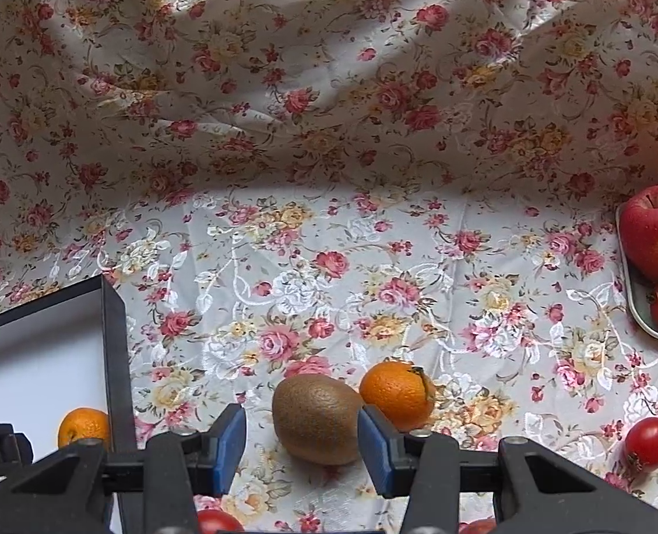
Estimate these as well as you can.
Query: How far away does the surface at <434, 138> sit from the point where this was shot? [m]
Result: The surface at <434, 138> sits about 0.356 meters away.
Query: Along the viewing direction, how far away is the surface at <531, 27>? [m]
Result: I'd estimate 0.272 meters.
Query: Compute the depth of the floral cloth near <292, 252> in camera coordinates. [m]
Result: Roughly 0.337 meters.
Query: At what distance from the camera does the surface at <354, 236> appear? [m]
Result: Maybe 0.343 meters.
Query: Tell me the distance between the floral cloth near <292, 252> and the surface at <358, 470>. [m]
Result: approx 0.173 meters
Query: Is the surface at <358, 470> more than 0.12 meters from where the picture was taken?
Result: Yes
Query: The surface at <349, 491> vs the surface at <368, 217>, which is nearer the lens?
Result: The surface at <349, 491> is closer.
